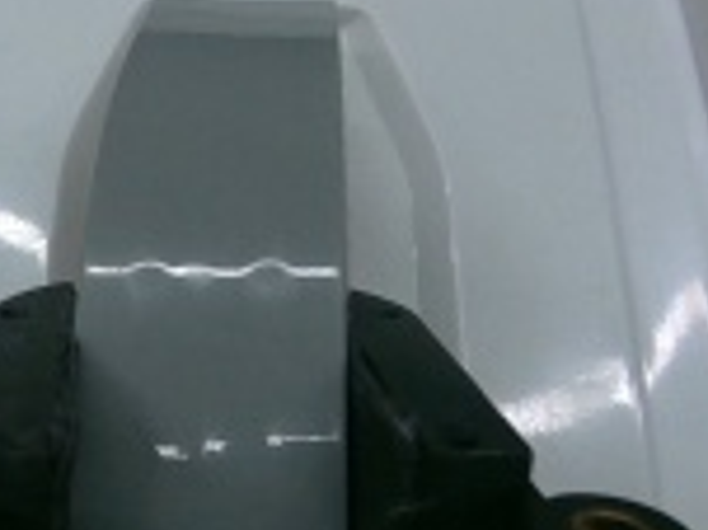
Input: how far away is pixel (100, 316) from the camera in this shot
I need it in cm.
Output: 8.4 centimetres.
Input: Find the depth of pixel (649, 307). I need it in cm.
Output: 15.5 centimetres.
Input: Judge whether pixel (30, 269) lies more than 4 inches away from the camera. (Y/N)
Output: Y.
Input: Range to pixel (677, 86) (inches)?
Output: 7.2 inches.
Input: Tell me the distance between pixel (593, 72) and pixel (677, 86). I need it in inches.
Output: 0.5 inches.
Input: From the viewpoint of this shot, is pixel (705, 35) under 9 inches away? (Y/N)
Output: Y.
